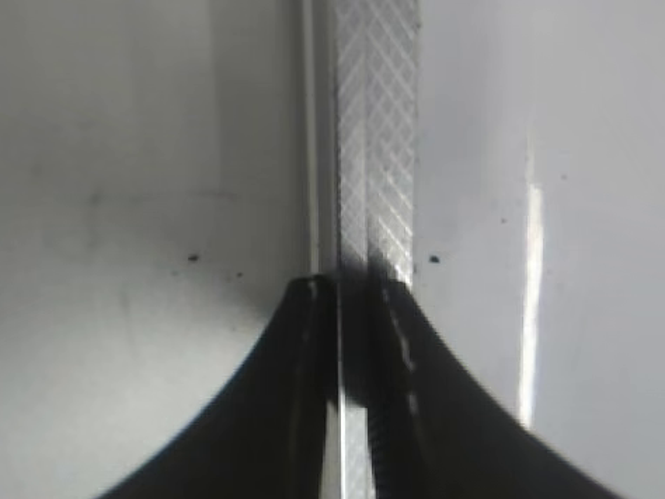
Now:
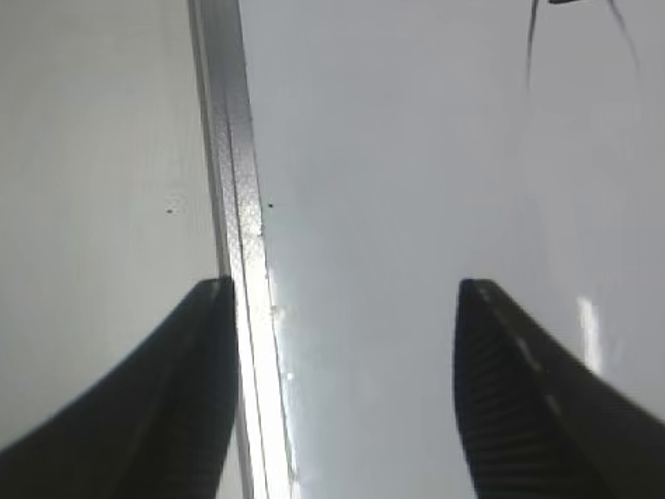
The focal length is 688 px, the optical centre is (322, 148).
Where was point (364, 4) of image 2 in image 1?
out of view
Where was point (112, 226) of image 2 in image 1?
[61, 286]
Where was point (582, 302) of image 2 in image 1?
out of view
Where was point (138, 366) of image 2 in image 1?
on the gripper
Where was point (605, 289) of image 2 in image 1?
out of view
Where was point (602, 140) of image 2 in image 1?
out of view
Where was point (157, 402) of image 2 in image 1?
on the gripper
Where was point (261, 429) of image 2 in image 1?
out of view
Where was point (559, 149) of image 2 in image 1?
out of view
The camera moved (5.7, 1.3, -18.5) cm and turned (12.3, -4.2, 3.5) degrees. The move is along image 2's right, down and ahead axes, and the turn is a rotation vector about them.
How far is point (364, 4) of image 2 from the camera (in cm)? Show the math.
Same point in image 1: out of view, so can't triangulate
Depth by eye ≈ 30.8 cm
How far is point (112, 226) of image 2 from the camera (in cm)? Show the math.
Same point in image 1: (61, 286)
Lens distortion: small
With the camera's turn undone = (61, 286) rotated by (-12.3, 4.2, -3.5) degrees = (115, 459)
Disparity in y = 459 − 226 = 233 px
Pixels from centre = 459 − 148 = 311 px
Depth = (focal length × move down − pixels from centre × move ahead) / disparity = (688 × 1.3 − 311 × (-18.5)) / 233 = (894.4 − (-5753.5)) / 233 = 6647.9 / 233 = 28.5 cm
